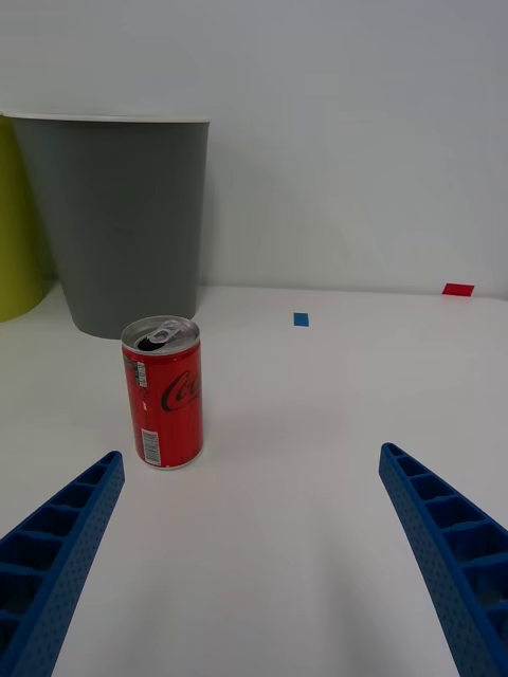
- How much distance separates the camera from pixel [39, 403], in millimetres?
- about 374 mm
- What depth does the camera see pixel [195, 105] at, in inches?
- about 20.4 in
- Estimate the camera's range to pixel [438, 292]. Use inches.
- about 25.3 in
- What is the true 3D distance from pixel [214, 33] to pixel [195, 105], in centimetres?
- about 7.9 cm
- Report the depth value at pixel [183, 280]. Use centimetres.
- about 48.8 cm
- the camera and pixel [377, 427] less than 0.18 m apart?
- no
